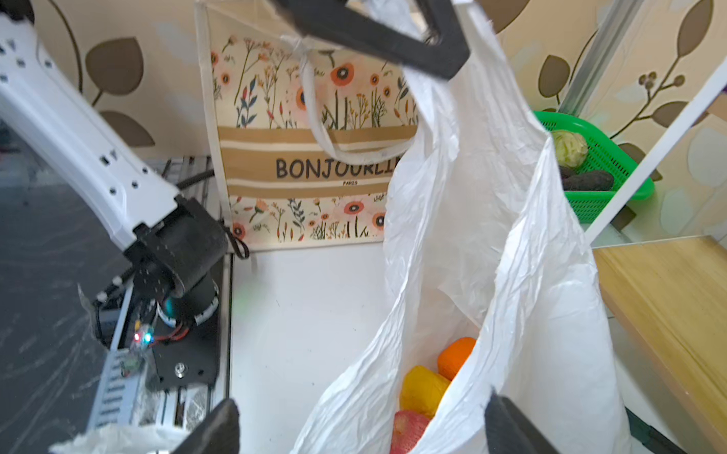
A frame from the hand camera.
<question>From where the camera sits, does point 707,242 lie nearer than point 650,139? (Y/N)</question>
<answer>Y</answer>
<question>Find the depth of point 221,360. Reply in plain English.</question>
<answer>Relative to the camera, point 221,360 sits at a depth of 406 mm.</answer>
<question>Which is farther away in this picture, point 683,211 or point 187,452? Reply in plain English.</question>
<answer>Of point 683,211 and point 187,452, the camera is farther from point 683,211.</answer>
<question>What's the depth of point 232,269 in this frame? Reply in plain English.</question>
<answer>Measured from the camera, point 232,269 is 496 mm away.</answer>
<question>How much distance separates the camera from point 438,96? Reply in plain English.</question>
<answer>The camera depth at point 438,96 is 163 mm.</answer>
